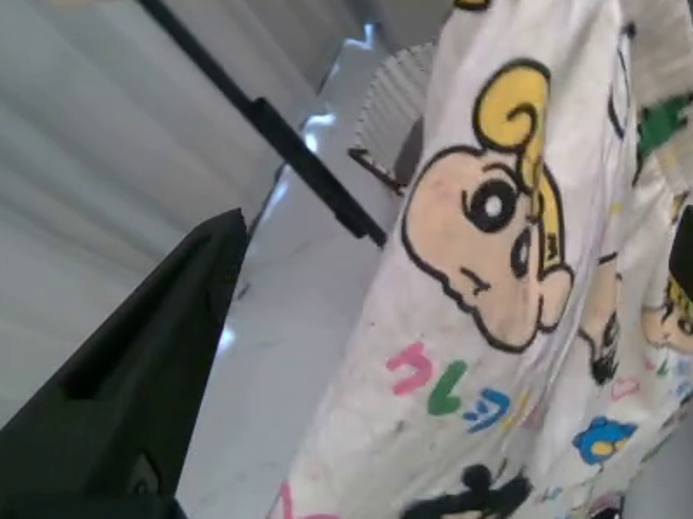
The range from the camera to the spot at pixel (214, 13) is 1.59 m.
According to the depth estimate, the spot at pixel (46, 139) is 1.28 m from the camera.
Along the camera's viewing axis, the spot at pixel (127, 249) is 1.45 m out.
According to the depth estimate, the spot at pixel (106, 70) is 1.38 m from the camera.
